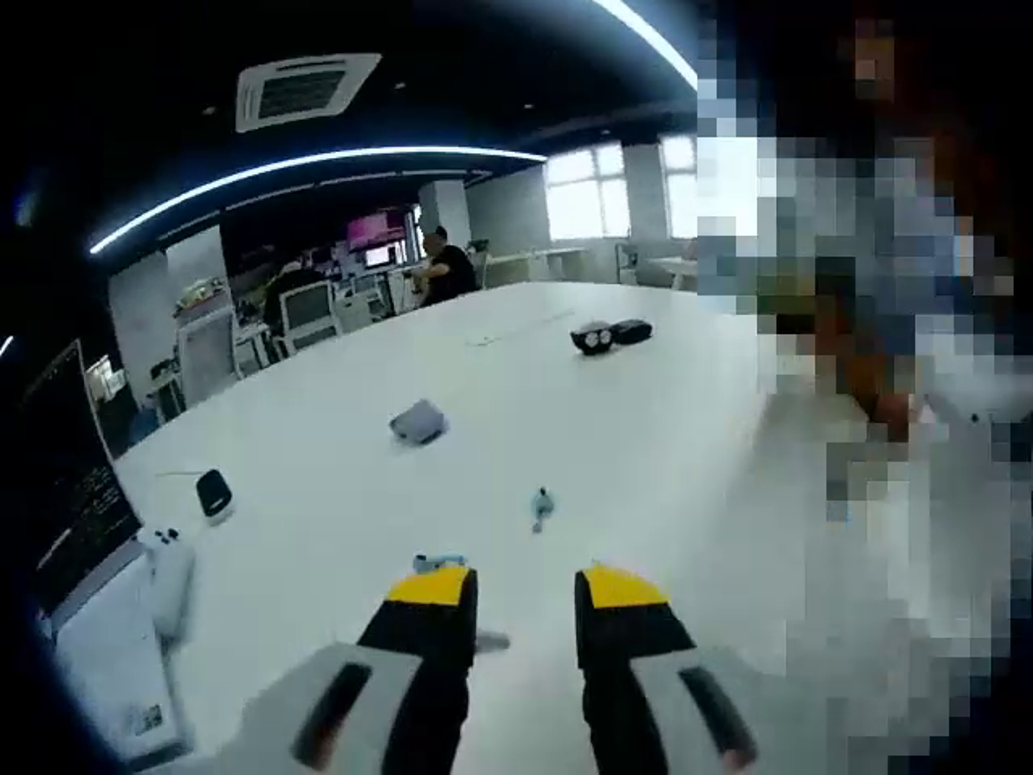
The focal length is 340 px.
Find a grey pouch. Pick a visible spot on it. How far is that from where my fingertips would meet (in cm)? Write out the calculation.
Where the fingertips would meet: at (517, 540), depth ≈ 12.4 cm
Grey pouch: at (422, 423), depth ≈ 34.3 cm
Ahead = object depth - fingertip depth = 34.3 - 12.4 = 21.9 cm
Right of the fingertips ≈ -10.3 cm
Down from the fingertips ≈ -3.5 cm
Distance = √(ahead² + right² + down²) = √(21.9² + (-10.3)² + (-3.5)²) = 24.5 cm
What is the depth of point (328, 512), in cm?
25.9
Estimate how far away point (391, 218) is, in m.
2.84
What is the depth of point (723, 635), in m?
0.13
